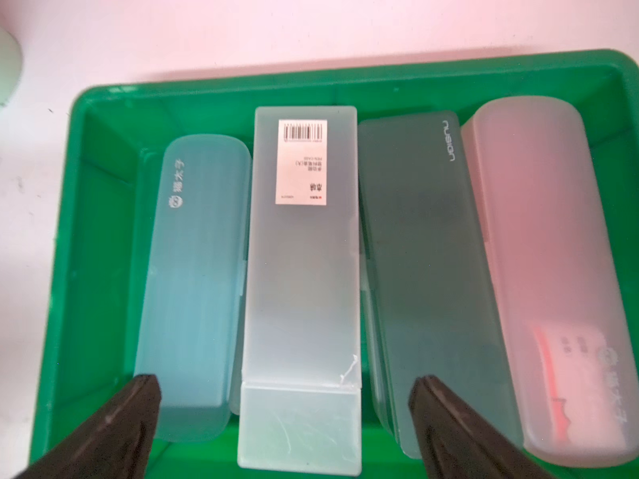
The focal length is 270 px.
For alignment with the wide frosted pink case at pixel (533, 178), the direction of travel is right.
The horizontal offset in the image from the tool tip to the storage box at pixel (131, 120) is 13.1 cm left.
To line the gripper up with the wide frosted pink case at pixel (533, 178) in its own frame, it must move 4.2 cm up.
To be level with the storage box at pixel (131, 120), the gripper must still advance 16.5 cm.
